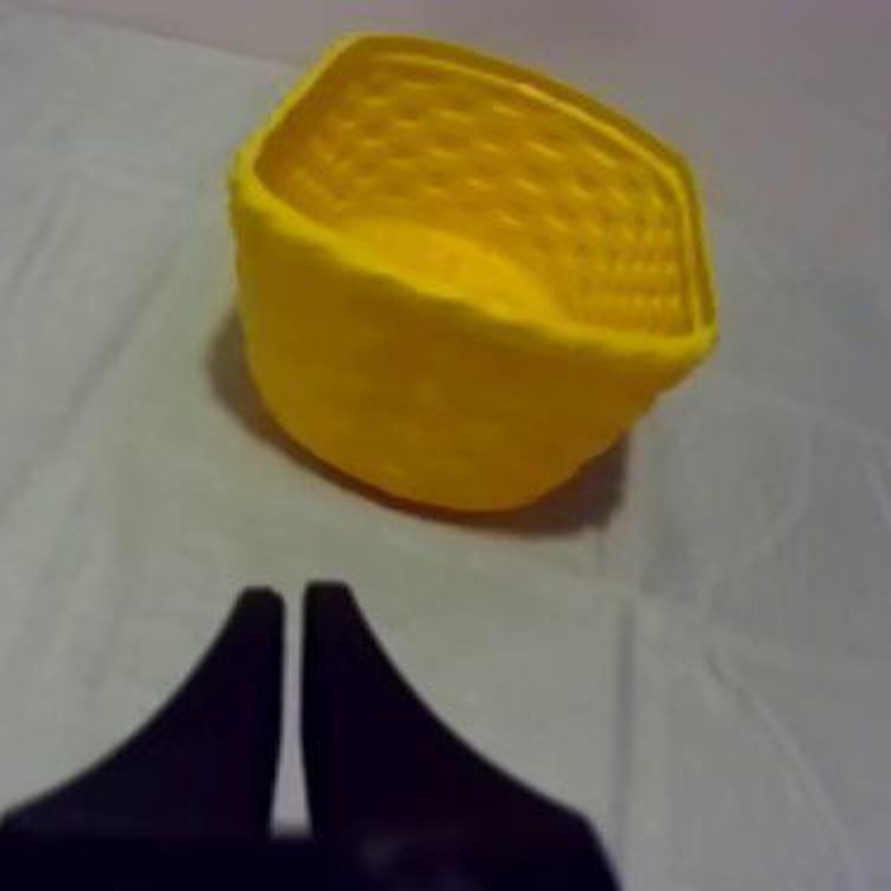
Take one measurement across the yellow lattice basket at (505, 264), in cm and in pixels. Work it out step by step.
Real span ≈ 16.1 cm
Edge pixels: (236, 169), (668, 385)
Apparent span = √((668 − 236)² + (385 − 169)²) = 483 px
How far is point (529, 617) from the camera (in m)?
0.334
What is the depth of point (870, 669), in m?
0.355
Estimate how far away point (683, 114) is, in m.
0.577
